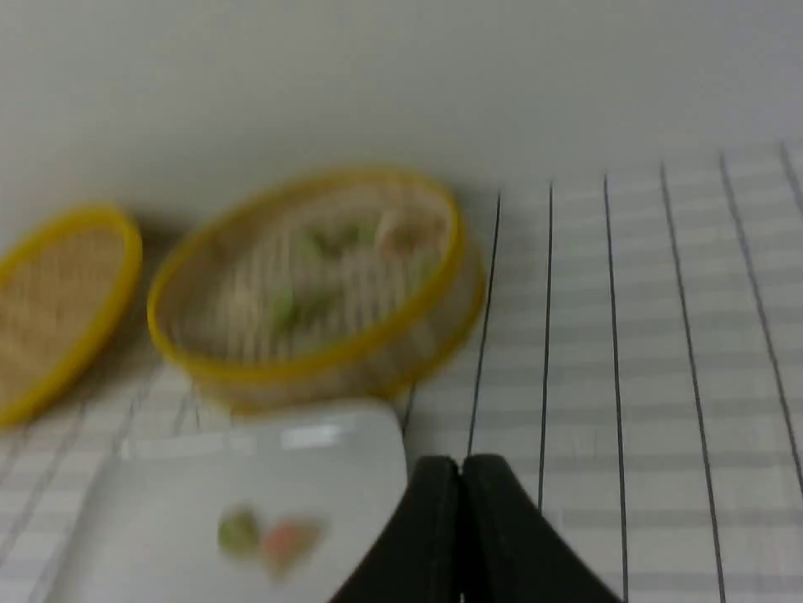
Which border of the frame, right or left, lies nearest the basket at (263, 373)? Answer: left
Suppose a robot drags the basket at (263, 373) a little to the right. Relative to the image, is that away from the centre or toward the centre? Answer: toward the centre
